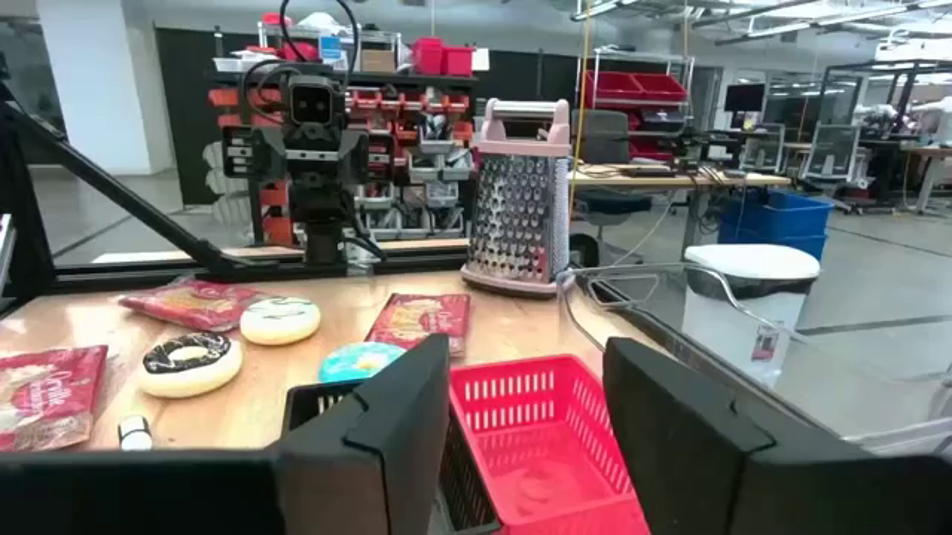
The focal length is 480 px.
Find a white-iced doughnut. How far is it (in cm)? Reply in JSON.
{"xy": [283, 318], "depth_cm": 51.5}
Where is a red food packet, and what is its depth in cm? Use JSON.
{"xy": [414, 317], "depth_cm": 58.3}
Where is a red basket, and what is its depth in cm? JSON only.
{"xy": [662, 88], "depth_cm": 460.6}
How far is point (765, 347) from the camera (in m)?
1.723
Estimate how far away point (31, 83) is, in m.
4.242
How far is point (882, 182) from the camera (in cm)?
488.3
